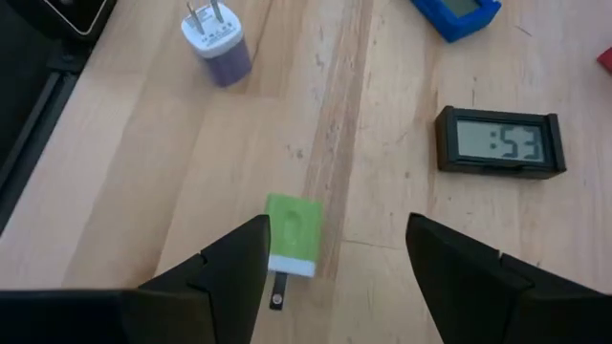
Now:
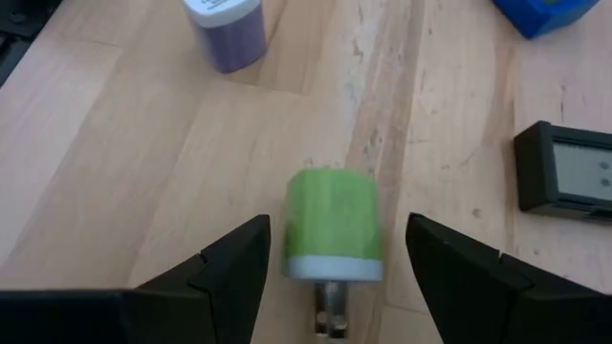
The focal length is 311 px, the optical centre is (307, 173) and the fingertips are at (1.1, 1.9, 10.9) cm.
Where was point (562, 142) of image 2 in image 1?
[465, 120]
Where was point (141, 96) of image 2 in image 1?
[162, 111]
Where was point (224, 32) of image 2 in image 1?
[219, 59]
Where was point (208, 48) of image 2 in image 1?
[208, 70]
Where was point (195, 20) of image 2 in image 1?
[197, 53]
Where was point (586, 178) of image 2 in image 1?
[481, 143]
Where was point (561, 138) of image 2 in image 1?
[463, 116]
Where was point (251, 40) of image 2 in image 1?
[239, 64]
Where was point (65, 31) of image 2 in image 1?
[102, 64]
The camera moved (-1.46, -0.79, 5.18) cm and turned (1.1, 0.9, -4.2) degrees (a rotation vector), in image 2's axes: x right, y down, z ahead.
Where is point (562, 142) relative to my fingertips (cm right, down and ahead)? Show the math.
In image 1: (465, 120)
Lens distortion: small
With the camera's turn undone = (465, 120) rotated by (-1.1, -0.9, 4.2) degrees = (462, 138)
Shift in x = 462 − 562 = -100 px
Pixels from centre = 462 − 307 = 155 px
Depth = (focal length × move right − pixels from centre × move ahead) / shift = (311 × (-1.46) − 155 × 5.18) / (-100) = (-454.06 − 802.9) / (-100) = -1256.96 / (-100) = 12.6 cm
Right of the camera ≈ 10.5 cm
Down from the camera ≈ -1.2 cm
Offset = (right, down, depth) − fingertips = (10.5, -1.2, 12.6) − (1.1, 1.9, 10.9) = (9.4, -3.1, 1.7) cm
If I closed now, would that point be between the fingertips? no
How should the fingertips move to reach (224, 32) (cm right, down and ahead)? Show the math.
In image 1: (219, 59)
Lens distortion: small
With the camera's turn undone = (219, 59) rotated by (-1.1, -0.9, 4.2) degrees = (223, 59)
Shift in y = 59 − 32 = 27 px
Pixels from centre = 59 − 173 = -114 px
Depth = (focal length × move down − pixels from centre × move ahead) / shift = (311 × (-0.79) − (-114) × 5.18) / 27 = (-245.69 − (-590.52)) / 27 = 344.83 / 27 = 12.8 cm
Right of the camera = (x − centre x) × depth / focal length = (224 − 307) × 12.8 / 311 = -3.4 cm
Down from the camera = (y − centre y) × depth / focal length = (32 − 173) × 12.8 / 311 = -5.8 cm
Offset = (right, down, depth) − fingertips = (-3.4, -5.8, 12.8) − (1.1, 1.9, 10.9) = (-4.5, -7.7, 1.9) cm
If I closed now, would that point be between the fingertips? no
